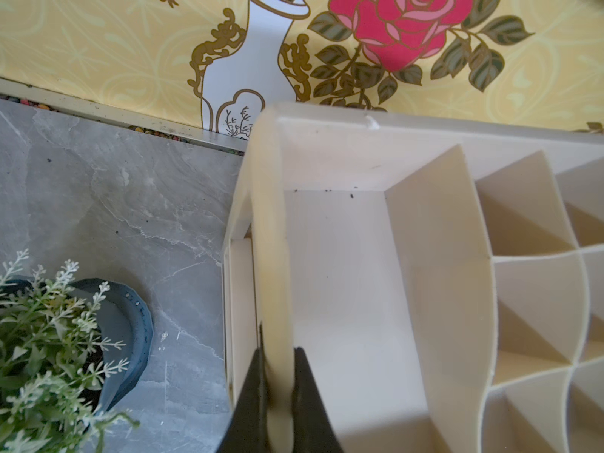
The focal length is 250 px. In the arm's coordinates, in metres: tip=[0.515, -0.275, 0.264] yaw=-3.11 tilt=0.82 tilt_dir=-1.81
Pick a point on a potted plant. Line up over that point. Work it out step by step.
Potted plant: at (14, 373)
Spot straight below the gripper: (274, 362)
Error right in the image ≈ -0.132 m
Error up in the image ≈ -0.017 m
Image right, in the arm's axes = (cos(yaw), sin(yaw)) = (cos(-3.11), sin(-3.11)) = (-1.000, -0.032)
Image up, in the arm's axes = (-sin(yaw), cos(yaw)) = (0.032, -1.000)
Move = error right × image right + error up × image up = -0.132 × (-1.000, -0.032) + (-0.017) × (0.032, -1.000) = (0.131, 0.021) m
Target = tip + move = (0.515, -0.275) + (0.131, 0.021) = (0.646, -0.254) m
Length of the move = √(0.131² + 0.021²) = 0.133 m
Lined up to begin with (within 0.02 m)? 0.133 ≥ 0.02, so no
